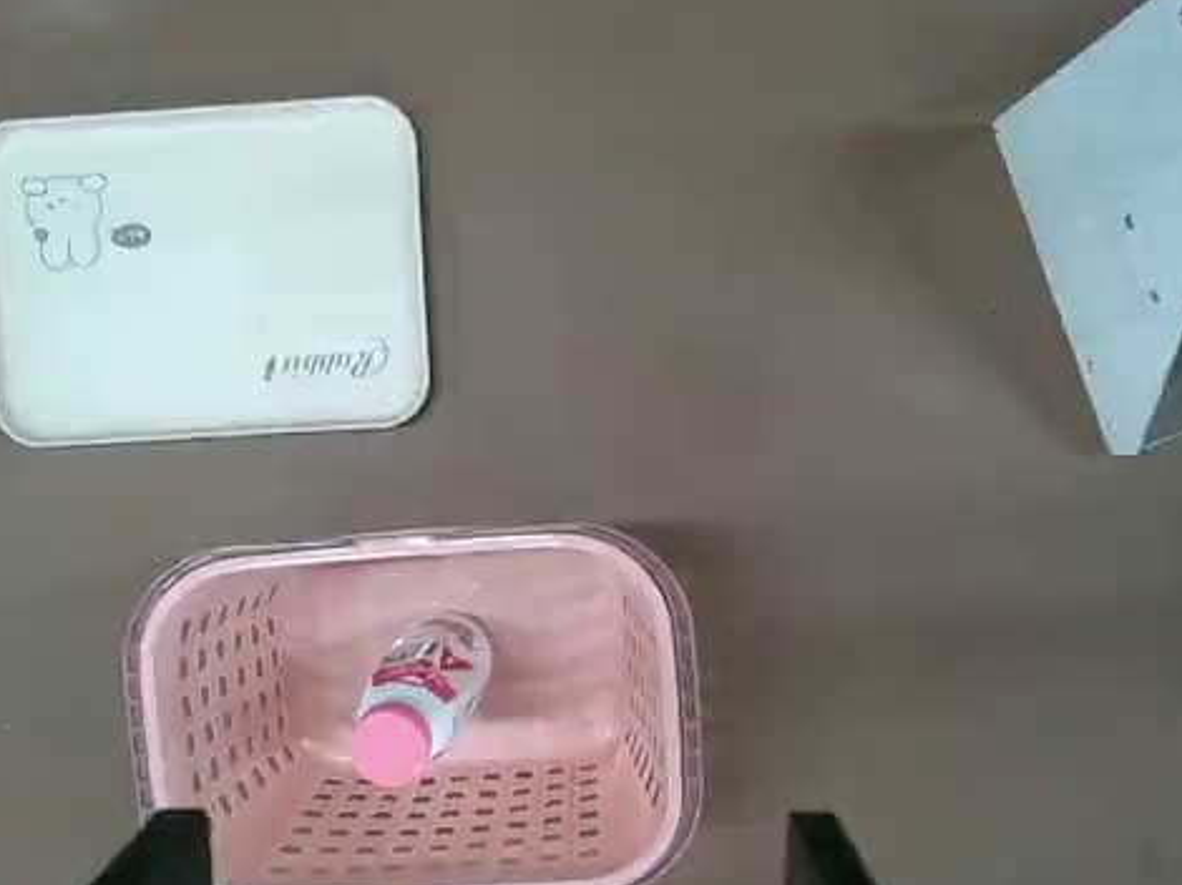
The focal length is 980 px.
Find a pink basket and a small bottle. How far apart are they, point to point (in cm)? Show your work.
Pink basket: at (567, 790), depth ≈ 62.9 cm
Small bottle: at (428, 685), depth ≈ 51.0 cm
Difference in the image plane ≈ 11.6 cm
Depth difference = 62.9 − 51.0 = 11.9 cm
Straight-line distance = √(difference in the image plane² + depth difference²) = √(11.6² + 11.9²) = 16.6 cm
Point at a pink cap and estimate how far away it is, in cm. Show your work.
Position in the image: (393, 735)
Edges: (392, 705), (392, 785)
Apparent size = 785 − 705 = 80 px
Real size ≈ 3.9 cm
Distance from the camera = focal length × real size / apparent size = 980 × 3.9 / 80 = 47.8 cm
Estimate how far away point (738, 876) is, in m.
0.683
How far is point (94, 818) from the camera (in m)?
0.694
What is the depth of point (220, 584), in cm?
53.5
